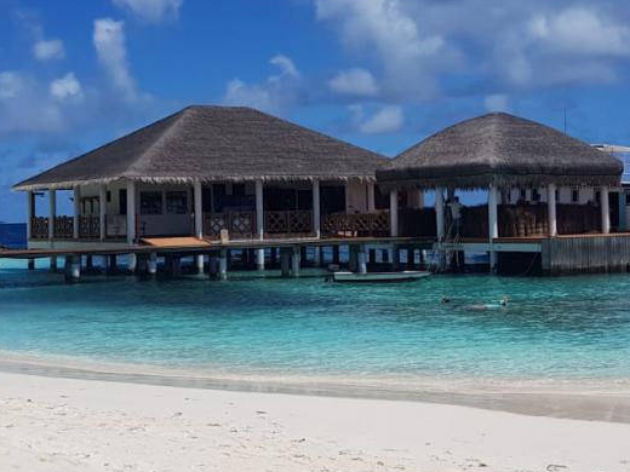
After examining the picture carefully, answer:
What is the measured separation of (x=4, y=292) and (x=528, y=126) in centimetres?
1710

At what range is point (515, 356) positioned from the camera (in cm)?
1583

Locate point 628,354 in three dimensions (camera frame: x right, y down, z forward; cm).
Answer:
(468, 176, 1575)

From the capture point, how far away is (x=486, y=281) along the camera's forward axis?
31754 mm

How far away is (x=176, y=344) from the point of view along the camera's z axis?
18.2 m

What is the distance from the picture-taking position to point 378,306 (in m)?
24.6

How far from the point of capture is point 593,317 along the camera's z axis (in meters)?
21.4

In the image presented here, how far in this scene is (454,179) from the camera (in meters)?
32.5

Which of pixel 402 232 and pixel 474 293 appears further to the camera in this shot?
pixel 402 232

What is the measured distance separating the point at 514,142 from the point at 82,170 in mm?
14471

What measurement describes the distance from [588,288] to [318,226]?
1123cm

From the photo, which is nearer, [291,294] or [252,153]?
[291,294]

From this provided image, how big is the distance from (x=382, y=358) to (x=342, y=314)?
7135 mm

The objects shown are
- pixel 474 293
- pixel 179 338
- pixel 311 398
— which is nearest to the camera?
pixel 311 398

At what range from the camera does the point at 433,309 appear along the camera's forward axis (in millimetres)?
23937

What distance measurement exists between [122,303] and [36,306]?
2.07m

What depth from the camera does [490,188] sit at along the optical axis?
31965mm

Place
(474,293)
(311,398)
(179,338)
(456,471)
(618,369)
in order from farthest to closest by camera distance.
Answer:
(474,293) > (179,338) > (618,369) > (311,398) > (456,471)

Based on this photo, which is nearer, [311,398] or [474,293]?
[311,398]

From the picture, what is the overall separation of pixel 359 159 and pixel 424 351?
21684 millimetres

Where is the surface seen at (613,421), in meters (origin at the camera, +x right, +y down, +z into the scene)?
(2.87, 1.78, 10.08)

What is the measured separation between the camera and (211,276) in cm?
3467

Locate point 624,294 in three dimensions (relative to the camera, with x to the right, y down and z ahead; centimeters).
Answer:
(780, 148, 2663)
